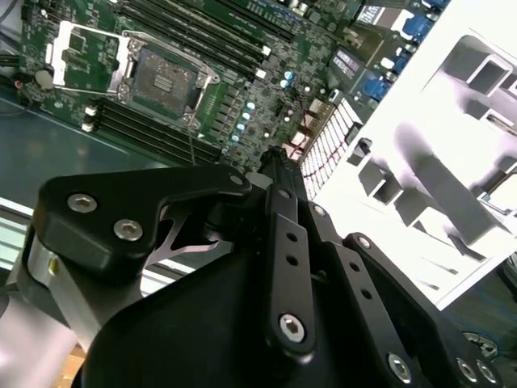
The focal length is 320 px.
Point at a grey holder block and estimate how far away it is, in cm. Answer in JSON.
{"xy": [480, 230], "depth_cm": 27.2}
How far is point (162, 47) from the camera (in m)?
0.314
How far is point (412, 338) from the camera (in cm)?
9.3
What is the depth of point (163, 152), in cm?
37.4
